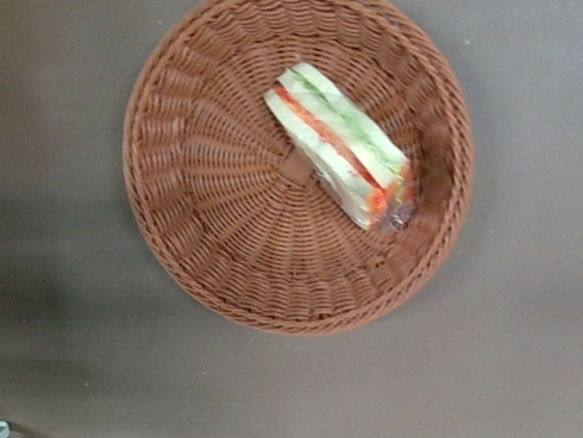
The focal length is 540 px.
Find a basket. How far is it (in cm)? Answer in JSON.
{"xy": [236, 217], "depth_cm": 51.0}
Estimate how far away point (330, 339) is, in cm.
55.9
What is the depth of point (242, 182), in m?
0.496
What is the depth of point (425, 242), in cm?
47.2
